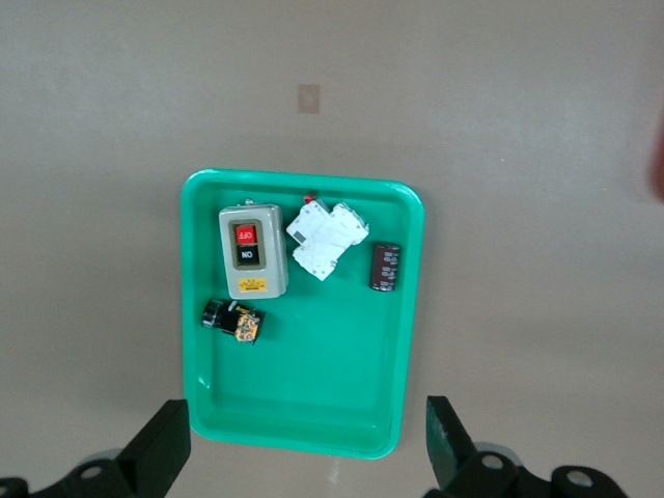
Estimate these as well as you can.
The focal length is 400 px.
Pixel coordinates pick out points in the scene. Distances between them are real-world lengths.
From the point at (299, 71) to the point at (506, 425) it is 0.477 meters.
Of the point at (103, 340) and the point at (335, 65), the one in front from the camera's view is the point at (335, 65).
As the crow flies, the point at (335, 65) to the point at (170, 206) is 0.244 meters.
Measured from the camera, the point at (634, 212) is 0.420 meters away.
